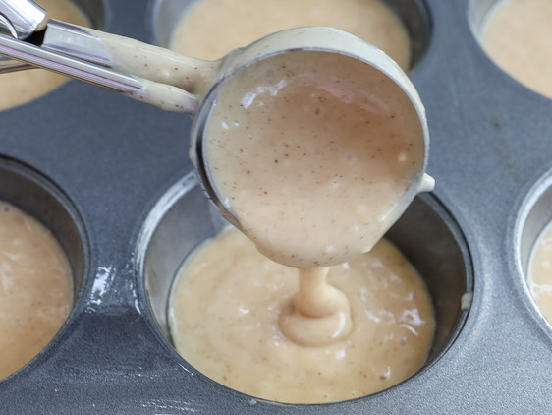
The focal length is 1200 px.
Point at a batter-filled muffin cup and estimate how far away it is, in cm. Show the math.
Position in the image: (408, 237)
Edge pixels: (137, 264), (469, 290)
Size in pixels = √((469 - 137)² + (290 - 264)²) = 333 px
Physical size ≈ 7.3 cm
Depth = focal length × physical size / size in pixels = 1200 × 7.3 / 333 = 26.3 cm
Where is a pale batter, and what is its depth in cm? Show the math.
Position in the image: (280, 365)
Edge pixels: (170, 312), (431, 335)
Size in pixels = √((431 - 170)² + (335 - 312)²) = 262 px
Physical size ≈ 5.7 cm
Depth = focal length × physical size / size in pixels = 1200 × 5.7 / 262 = 26.1 cm
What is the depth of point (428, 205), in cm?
25.9
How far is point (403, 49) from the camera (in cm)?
31.0
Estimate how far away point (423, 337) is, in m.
0.257
